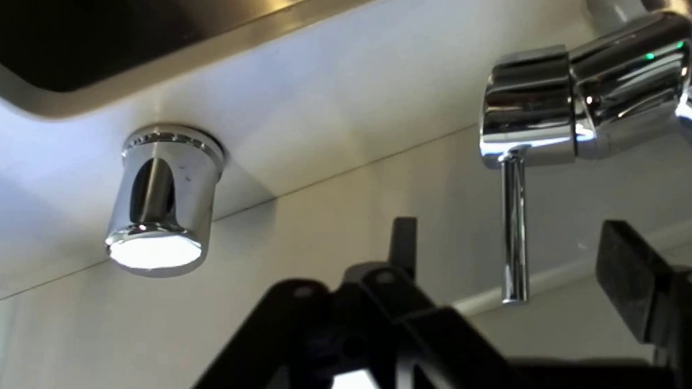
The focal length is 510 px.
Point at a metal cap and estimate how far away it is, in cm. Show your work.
Location: (173, 157)
Edges: (150, 276), (179, 126)
Apparent size = √((179 - 150)² + (276 - 126)²) = 153 px
Physical size ≈ 7.2 cm
Depth = focal length · physical size / apparent size = 510 · 7.2 / 153 = 24.0 cm
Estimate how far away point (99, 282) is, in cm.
30.2
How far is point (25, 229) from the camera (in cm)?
27.2
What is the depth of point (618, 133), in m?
0.193
